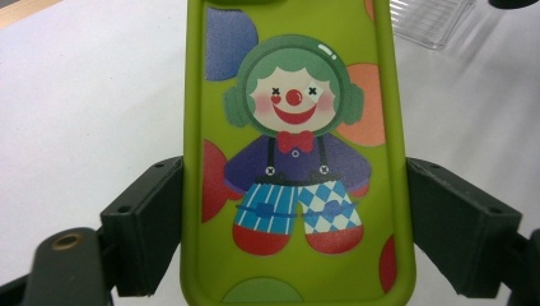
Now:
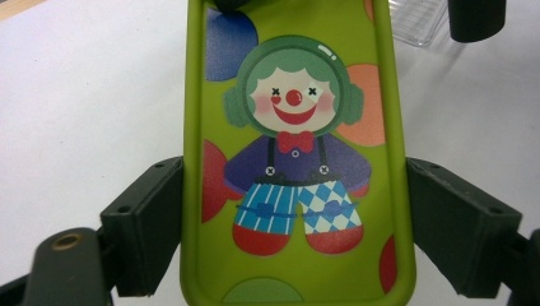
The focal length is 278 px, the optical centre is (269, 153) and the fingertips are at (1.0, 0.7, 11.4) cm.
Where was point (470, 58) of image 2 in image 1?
[484, 61]
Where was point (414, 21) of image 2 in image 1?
[429, 24]
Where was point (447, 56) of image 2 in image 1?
[461, 59]
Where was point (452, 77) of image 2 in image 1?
[466, 79]
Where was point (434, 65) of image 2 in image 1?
[449, 68]
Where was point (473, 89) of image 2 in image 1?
[486, 92]
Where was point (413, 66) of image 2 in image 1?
[427, 69]
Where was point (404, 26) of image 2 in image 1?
[418, 28]
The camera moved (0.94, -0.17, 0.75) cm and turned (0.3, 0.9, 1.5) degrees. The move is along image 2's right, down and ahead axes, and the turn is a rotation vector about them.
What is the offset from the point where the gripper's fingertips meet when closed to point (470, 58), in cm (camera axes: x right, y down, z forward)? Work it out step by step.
Same point in image 1: (484, 61)
Lens distortion: small
Corrected for the turn = (484, 61) rotated by (-0.3, -0.9, -1.5) degrees = (474, 58)
Disparity in x = 474 - 470 = 4 px, too small to triangulate
Depth ≈ 23.5 cm
Right of the camera ≈ 17.2 cm
Down from the camera ≈ -8.2 cm
Offset = (right, down, depth) - fingertips = (17.2, -8.2, 23.5) - (1.0, 0.7, 11.4) = (16.2, -8.9, 12.1) cm
Is that point where the fingertips would close? no
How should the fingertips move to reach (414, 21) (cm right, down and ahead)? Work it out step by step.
Same point in image 1: (429, 24)
Lens distortion: small
Corrected for the turn = (429, 24) rotated by (-0.3, -0.9, -1.5) degrees = (419, 23)
Disparity in x = 419 - 414 = 5 px, too small to triangulate
Depth ≈ 26.2 cm
Right of the camera ≈ 13.8 cm
Down from the camera ≈ -12.6 cm
Offset = (right, down, depth) - fingertips = (13.8, -12.6, 26.2) - (1.0, 0.7, 11.4) = (12.8, -13.3, 14.8) cm
Is that point where the fingertips would close? no
